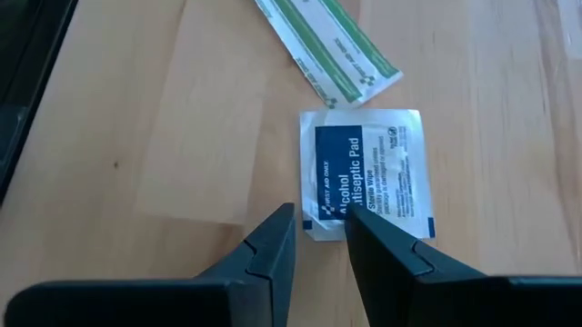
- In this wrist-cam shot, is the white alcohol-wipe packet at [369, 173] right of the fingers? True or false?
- True
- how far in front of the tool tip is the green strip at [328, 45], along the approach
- 1.5 inches
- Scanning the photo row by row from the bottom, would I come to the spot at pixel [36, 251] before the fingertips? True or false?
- True
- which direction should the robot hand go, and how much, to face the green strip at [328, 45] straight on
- 0.2 inches right, 2.3 inches up
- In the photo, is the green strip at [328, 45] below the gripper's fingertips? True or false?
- False
